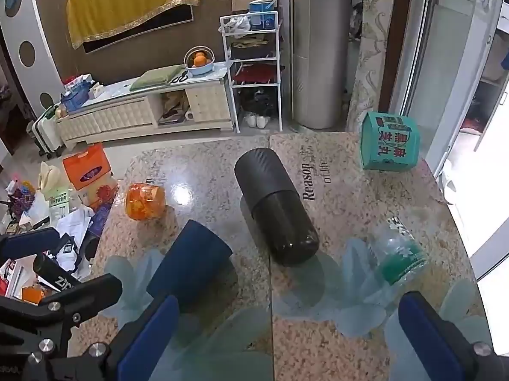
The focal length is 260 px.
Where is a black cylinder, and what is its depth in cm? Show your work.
Pixel: (272, 197)
Edge pixels: (253, 218), (298, 195)
Apparent size = √((298 − 253)² + (218 − 195)²) = 51 px
True size ≈ 7.0 cm
Depth = focal length × true size / apparent size = 260 × 7.0 / 51 = 35.7 cm
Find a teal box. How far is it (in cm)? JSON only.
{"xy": [390, 139], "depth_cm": 39.9}
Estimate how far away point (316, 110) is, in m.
1.593
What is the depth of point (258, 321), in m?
0.320
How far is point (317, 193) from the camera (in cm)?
44.2
